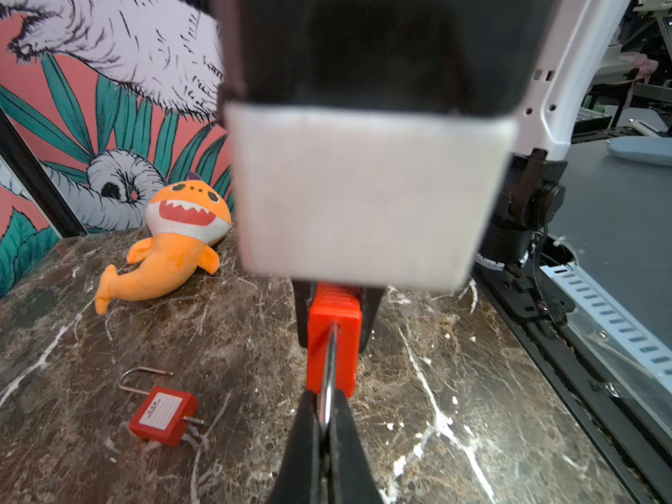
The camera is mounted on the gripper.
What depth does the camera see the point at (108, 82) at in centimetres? Approximately 46.7 cm.
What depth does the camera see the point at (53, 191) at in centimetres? Approximately 54.7 cm.
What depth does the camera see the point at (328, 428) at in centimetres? Approximately 7.8 cm.
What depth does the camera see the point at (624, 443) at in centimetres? Approximately 24.7 cm.
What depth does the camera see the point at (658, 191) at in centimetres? Approximately 49.9 cm.
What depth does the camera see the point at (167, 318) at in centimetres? Approximately 37.5 cm.
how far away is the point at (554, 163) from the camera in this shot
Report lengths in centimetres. Approximately 30.4 cm.
